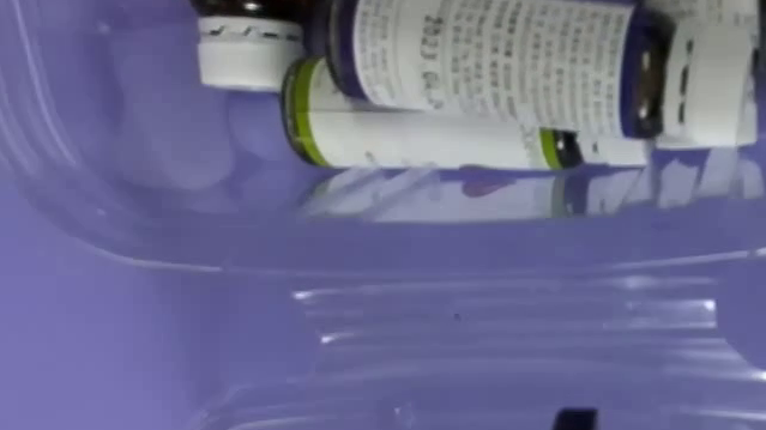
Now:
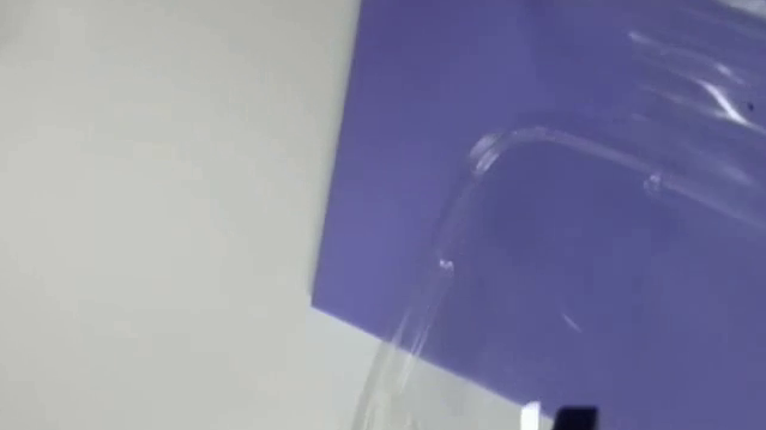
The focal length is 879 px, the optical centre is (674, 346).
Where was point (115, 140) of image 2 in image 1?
out of view
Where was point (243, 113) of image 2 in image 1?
out of view
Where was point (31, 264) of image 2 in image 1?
out of view
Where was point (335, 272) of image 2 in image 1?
out of view
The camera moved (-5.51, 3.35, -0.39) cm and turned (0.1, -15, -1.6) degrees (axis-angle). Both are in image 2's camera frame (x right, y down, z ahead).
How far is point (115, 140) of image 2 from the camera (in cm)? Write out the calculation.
Match in image 1: out of view, so can't triangulate
Estimated depth ~ 33.1 cm
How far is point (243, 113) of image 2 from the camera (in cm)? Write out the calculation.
Match in image 1: out of view, so can't triangulate
Estimated depth ~ 30.6 cm
